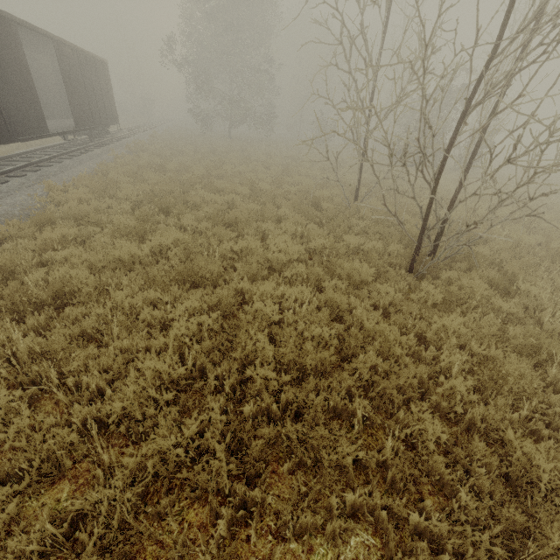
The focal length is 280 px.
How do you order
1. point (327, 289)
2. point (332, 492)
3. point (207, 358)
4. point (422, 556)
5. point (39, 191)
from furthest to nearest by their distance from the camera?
1. point (39, 191)
2. point (327, 289)
3. point (207, 358)
4. point (332, 492)
5. point (422, 556)

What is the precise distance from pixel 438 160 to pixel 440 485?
22766 millimetres

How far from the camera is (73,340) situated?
405 centimetres

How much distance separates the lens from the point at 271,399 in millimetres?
3383

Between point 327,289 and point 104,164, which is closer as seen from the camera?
point 327,289

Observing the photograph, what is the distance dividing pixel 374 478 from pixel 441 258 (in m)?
5.68

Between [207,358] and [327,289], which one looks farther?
[327,289]

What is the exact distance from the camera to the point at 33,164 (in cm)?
1144

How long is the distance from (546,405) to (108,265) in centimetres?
740

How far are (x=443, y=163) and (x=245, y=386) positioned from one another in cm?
568

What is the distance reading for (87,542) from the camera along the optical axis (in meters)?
2.20

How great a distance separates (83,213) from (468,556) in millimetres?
9827

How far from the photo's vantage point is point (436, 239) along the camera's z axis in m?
6.76

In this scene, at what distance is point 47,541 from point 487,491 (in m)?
3.85

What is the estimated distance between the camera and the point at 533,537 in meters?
2.24

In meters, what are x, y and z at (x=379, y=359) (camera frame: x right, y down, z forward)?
(1.38, 1.10, 3.88)

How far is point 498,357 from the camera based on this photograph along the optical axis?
3.84 metres

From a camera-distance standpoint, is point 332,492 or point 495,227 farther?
point 495,227

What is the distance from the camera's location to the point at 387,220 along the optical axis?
9.23 m

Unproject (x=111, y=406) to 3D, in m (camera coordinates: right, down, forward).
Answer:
(-1.83, 1.37, 3.04)

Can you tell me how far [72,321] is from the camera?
14.3 ft

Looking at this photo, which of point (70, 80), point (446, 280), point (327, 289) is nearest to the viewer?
point (327, 289)

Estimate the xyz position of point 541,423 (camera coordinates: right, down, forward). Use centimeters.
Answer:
(316, 174, 339)
